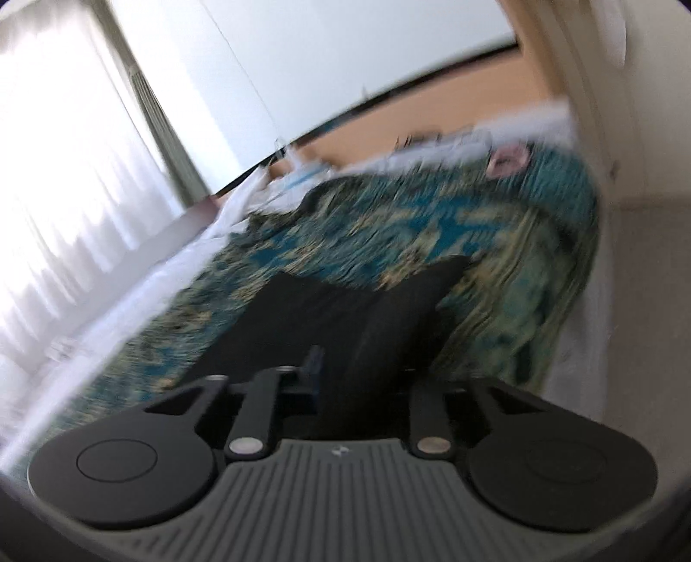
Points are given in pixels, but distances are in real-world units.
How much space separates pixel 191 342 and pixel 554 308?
346 millimetres

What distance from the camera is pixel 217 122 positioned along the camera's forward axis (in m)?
1.150

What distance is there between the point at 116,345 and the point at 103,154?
1.396 meters

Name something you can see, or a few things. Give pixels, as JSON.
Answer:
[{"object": "black cloth", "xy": [367, 307]}]

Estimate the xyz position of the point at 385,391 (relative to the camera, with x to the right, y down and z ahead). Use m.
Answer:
(0.013, 0.034, 0.088)

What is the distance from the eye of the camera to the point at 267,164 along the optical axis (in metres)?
1.125

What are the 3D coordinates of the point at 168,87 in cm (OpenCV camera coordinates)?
(-84.7, -90.6, 121.3)

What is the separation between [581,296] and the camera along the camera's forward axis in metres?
0.215

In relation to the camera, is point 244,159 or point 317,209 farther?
point 244,159

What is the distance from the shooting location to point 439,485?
4.4cm

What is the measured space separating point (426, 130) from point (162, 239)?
4.878 ft

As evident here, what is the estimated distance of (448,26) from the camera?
0.469 m

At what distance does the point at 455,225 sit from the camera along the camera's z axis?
0.232 meters

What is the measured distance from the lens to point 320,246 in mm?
347

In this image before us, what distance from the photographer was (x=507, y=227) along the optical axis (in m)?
0.202

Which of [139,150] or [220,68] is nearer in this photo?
[220,68]

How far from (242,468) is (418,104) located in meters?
0.749

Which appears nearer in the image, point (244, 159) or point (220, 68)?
point (220, 68)
